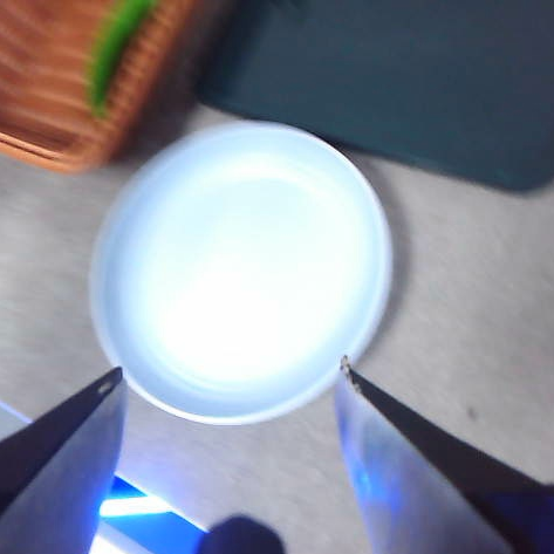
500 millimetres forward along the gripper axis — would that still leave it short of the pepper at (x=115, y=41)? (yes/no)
no
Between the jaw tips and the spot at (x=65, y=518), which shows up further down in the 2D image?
the spot at (x=65, y=518)
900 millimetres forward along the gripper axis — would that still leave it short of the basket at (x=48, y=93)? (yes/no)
no
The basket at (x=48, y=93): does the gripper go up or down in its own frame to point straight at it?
up
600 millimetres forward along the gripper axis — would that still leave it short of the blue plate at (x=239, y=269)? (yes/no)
no
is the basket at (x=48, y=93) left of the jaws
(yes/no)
yes
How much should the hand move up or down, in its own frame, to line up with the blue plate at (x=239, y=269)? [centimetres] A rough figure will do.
down: 5
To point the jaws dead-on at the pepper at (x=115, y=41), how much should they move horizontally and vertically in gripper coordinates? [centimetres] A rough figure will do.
left: 9 / up: 10
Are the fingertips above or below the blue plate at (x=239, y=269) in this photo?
below
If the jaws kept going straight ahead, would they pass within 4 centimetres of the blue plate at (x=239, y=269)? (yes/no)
no
